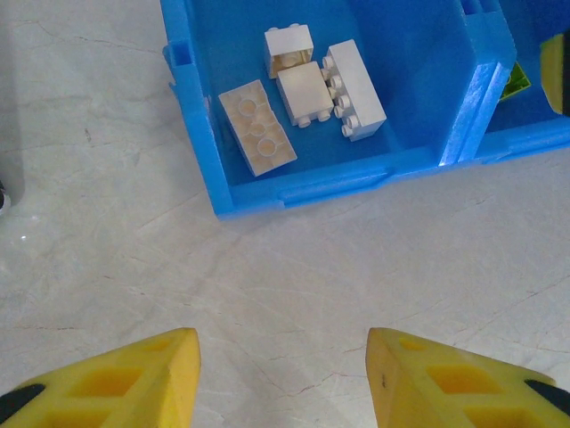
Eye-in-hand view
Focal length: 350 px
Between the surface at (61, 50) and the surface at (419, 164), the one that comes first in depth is the surface at (419, 164).
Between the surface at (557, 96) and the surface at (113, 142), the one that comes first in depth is the surface at (557, 96).
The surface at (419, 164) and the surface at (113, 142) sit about 21.8 centimeters from each other.
